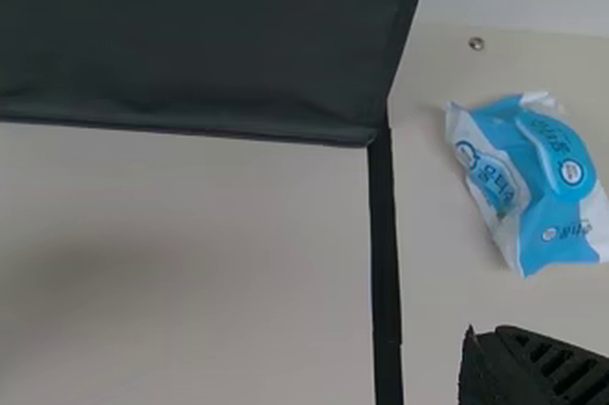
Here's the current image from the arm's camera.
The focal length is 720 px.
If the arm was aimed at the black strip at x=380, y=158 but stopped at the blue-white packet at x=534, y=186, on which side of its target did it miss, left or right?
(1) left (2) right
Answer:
2
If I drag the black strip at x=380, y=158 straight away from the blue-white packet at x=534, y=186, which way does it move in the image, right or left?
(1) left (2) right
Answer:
1
